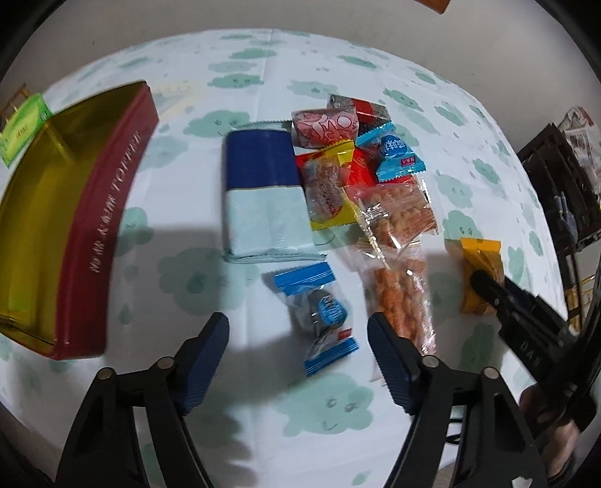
far object point x=141, y=259 vs point x=366, y=130 - point x=366, y=130
camera-to-point x=284, y=232 distance - 5.6 in
measured distance point x=131, y=196 to point x=361, y=268 - 7.5 in
nearer item, point x=197, y=369 vs point x=131, y=196 - point x=197, y=369
range point x=141, y=259 to point x=366, y=130 - 8.3 in
real distance point x=197, y=369 to point x=469, y=316 - 8.4 in
camera-to-point x=361, y=268 distance - 6.3 in
distance camera to point x=469, y=316 - 6.5 in
